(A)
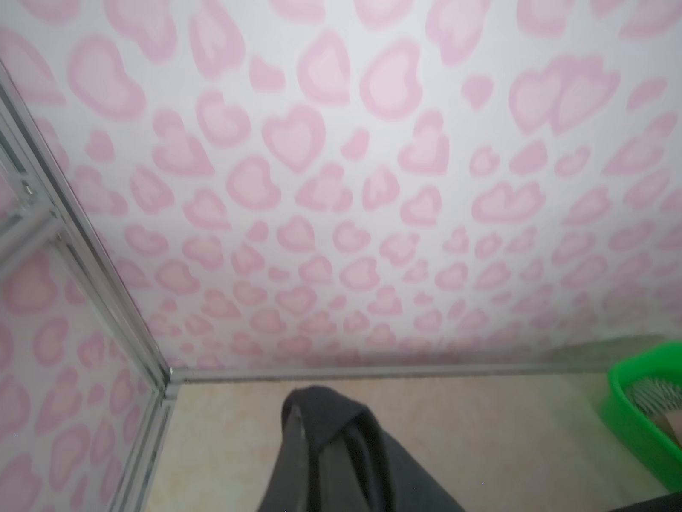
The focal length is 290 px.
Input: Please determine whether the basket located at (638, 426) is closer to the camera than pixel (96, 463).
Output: no
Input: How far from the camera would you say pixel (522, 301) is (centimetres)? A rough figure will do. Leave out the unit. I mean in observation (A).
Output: 57
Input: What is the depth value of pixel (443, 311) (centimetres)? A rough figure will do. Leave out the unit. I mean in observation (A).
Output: 56
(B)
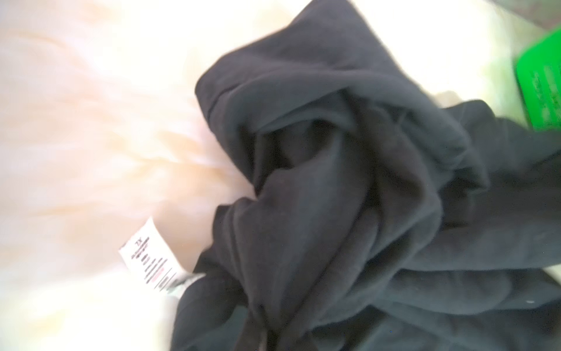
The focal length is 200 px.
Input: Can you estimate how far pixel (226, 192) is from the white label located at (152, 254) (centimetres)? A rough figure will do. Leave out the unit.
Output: 6
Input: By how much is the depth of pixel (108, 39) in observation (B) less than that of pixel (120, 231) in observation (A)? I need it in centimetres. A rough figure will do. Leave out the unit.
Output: 24
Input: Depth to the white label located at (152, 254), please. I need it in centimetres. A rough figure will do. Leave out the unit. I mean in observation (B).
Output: 12
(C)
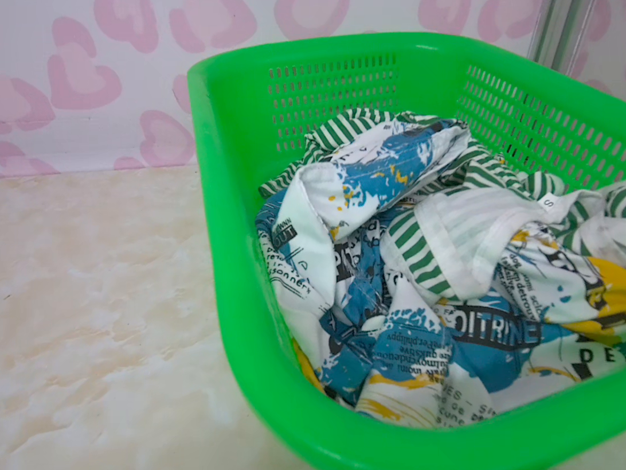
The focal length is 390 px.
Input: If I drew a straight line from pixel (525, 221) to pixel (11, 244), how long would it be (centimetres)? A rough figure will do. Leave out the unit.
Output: 38
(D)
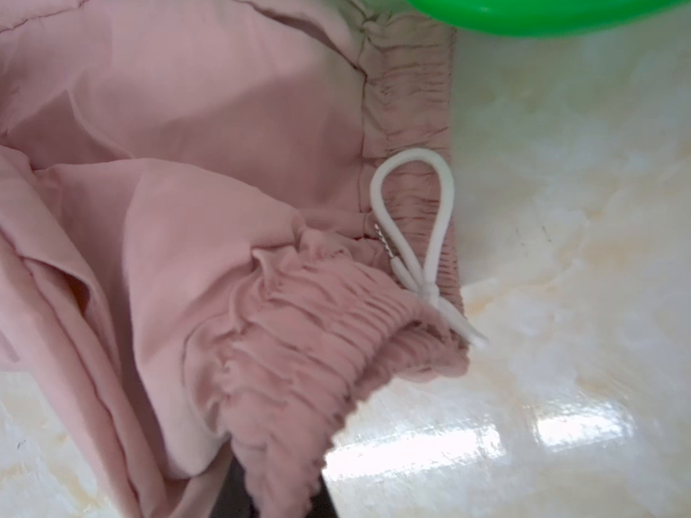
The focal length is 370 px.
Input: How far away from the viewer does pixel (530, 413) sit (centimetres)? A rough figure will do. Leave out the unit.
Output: 20
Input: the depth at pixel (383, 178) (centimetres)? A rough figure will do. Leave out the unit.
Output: 18
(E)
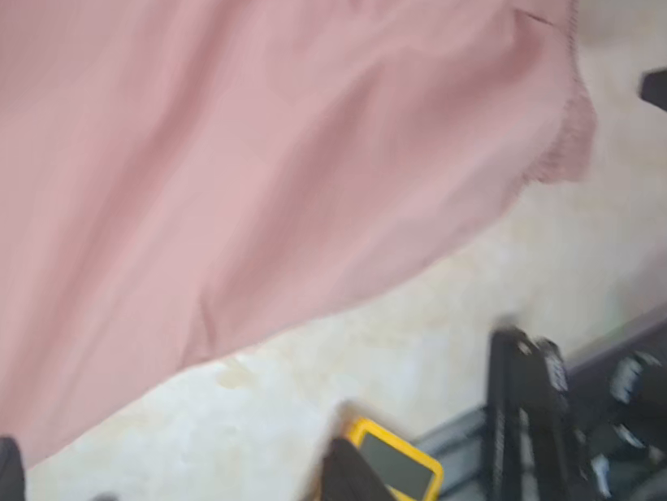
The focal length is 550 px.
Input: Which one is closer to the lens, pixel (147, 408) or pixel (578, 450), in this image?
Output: pixel (147, 408)
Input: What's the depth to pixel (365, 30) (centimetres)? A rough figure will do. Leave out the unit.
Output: 35
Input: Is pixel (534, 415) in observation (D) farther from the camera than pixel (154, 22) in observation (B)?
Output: yes
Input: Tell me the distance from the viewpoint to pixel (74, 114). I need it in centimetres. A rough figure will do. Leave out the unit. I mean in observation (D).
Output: 22
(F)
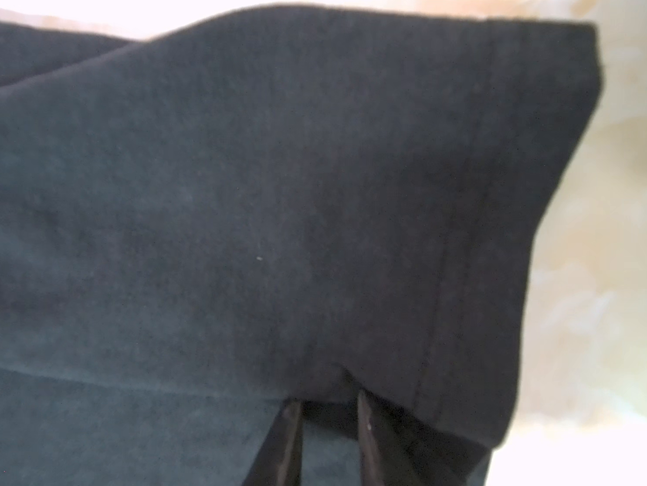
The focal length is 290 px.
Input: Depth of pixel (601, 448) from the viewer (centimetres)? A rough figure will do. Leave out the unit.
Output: 9
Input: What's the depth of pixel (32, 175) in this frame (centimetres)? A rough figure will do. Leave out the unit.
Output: 9
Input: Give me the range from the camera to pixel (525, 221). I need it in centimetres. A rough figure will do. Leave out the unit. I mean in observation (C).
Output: 19
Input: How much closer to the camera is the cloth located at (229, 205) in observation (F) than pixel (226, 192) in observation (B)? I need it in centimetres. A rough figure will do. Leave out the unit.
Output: 6
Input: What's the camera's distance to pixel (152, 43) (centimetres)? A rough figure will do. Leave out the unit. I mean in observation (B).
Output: 14
